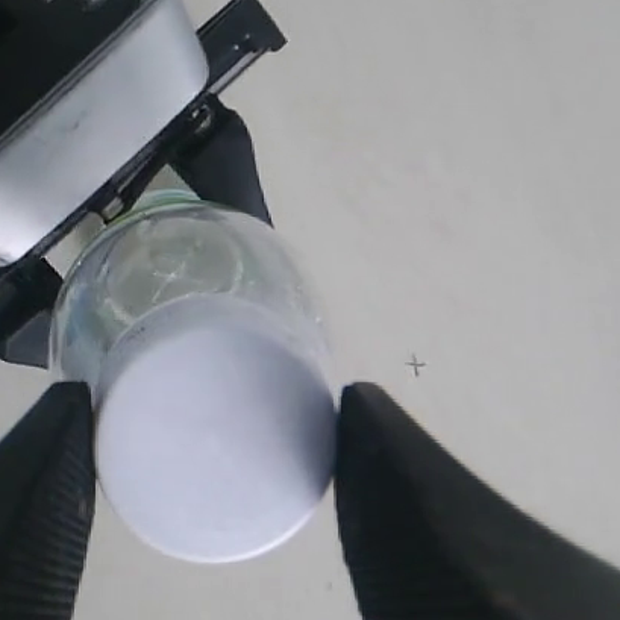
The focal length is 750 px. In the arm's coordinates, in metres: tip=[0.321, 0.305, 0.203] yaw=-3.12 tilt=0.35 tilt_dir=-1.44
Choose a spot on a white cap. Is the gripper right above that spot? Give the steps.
White cap: pixel (212, 441)
Spot straight below the gripper: (222, 302)
Error right in the image ~ -0.001 m
Error up in the image ~ 0.006 m, ignoring height (the point only appears below the landing spot because of the viewpoint)
Image right, in the arm's axes = (cos(yaw), sin(yaw)) = (cos(-3.12), sin(-3.12)) = (-1.000, -0.022)
Image up, in the arm's axes = (-sin(yaw), cos(yaw)) = (0.022, -1.000)
Move = error right * image right + error up * image up = -0.001 * (-1.000, -0.022) + 0.006 * (0.022, -1.000) = (0.001, -0.006) m
Target = tip + move = (0.321, 0.305) + (0.001, -0.006) = (0.322, 0.299) m
Distance to move = sqrt(0.001**2 + (-0.006)**2) = 0.006 m
Lined up (within 0.02 m)? 0.006 < 0.02, so yes
